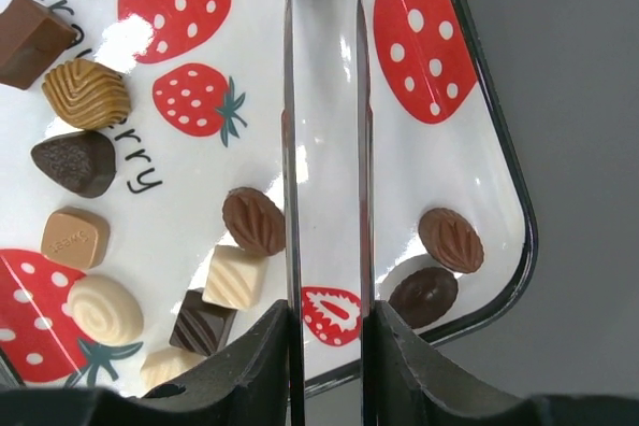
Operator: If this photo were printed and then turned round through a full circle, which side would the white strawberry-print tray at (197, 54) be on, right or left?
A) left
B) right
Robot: A)
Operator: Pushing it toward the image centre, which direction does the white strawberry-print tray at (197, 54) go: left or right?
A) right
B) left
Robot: A)
